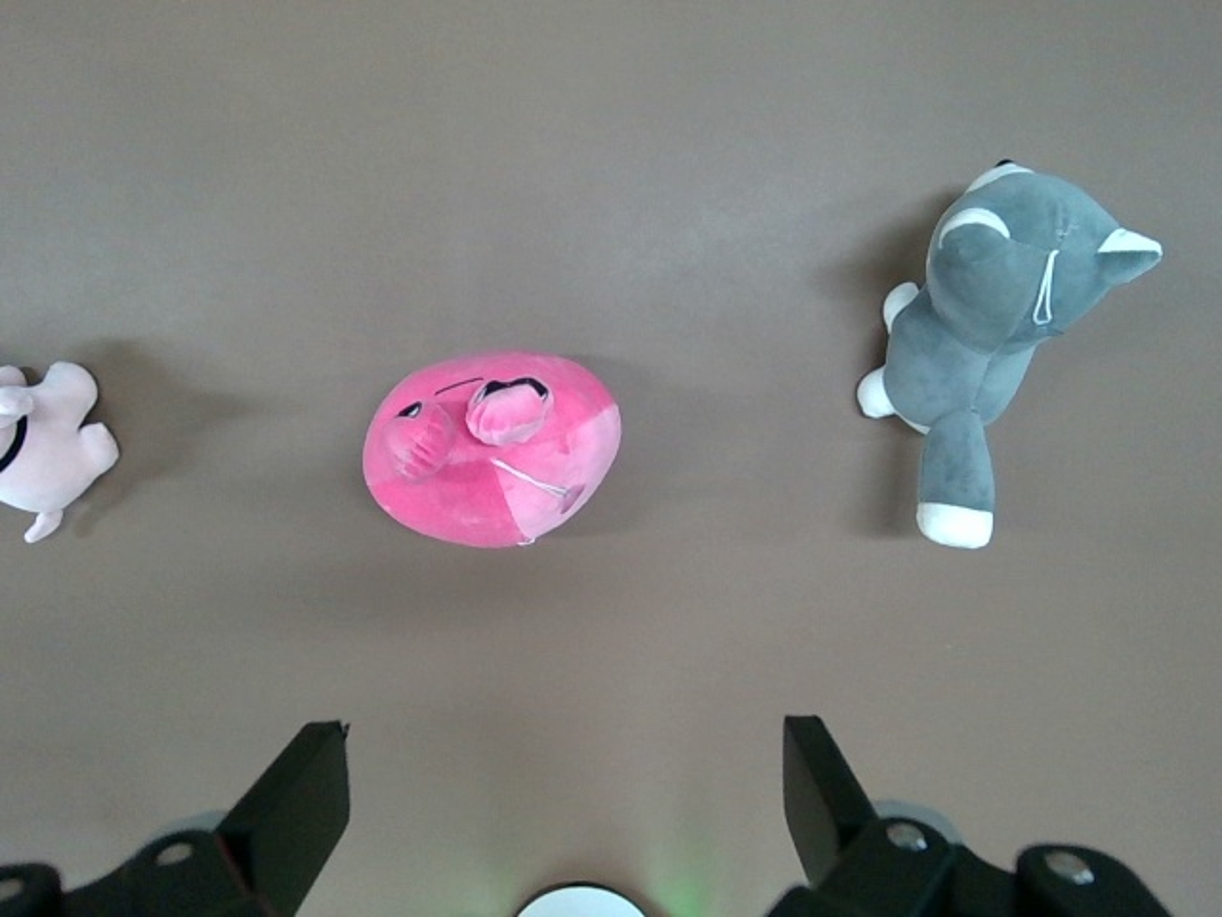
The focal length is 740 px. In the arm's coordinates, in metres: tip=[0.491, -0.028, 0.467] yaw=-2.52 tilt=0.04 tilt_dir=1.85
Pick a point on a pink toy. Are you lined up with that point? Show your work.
Pink toy: at (489, 447)
Where the gripper would land: (603, 462)
Offset right in the image: about -0.071 m
Offset up in the image: about 0.020 m
Image right, in the arm's axes = (cos(yaw), sin(yaw)) = (cos(-2.52), sin(-2.52)) = (-0.813, -0.582)
Image up, in the arm's axes = (-sin(yaw), cos(yaw)) = (0.582, -0.813)
Move = offset right * image right + offset up * image up = -0.071 * (-0.813, -0.582) + 0.020 * (0.582, -0.813) = (0.069, 0.025) m
Goal = tip + move = (0.491, -0.028) + (0.069, 0.025) = (0.560, -0.003) m
Distance to move = sqrt(0.069^2 + 0.025^2) = 0.073 m
Lined up (within 0.02 m)? 0.073 >= 0.02, so no
